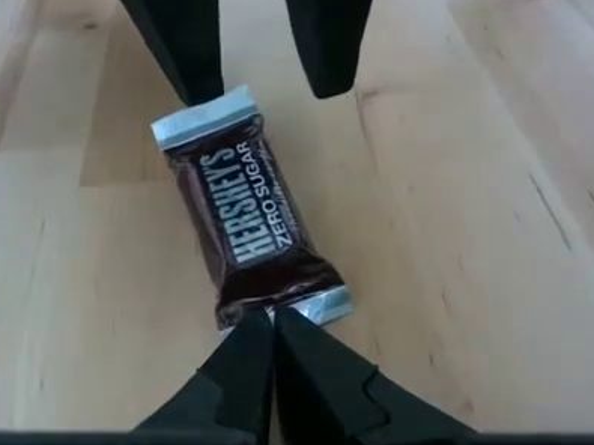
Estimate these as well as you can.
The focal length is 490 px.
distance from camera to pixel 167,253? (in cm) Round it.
12cm
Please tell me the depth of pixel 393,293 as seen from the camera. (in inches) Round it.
5in
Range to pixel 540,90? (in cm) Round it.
16cm
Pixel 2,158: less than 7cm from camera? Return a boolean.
false
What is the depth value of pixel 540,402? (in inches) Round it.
4in
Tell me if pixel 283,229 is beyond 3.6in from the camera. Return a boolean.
true
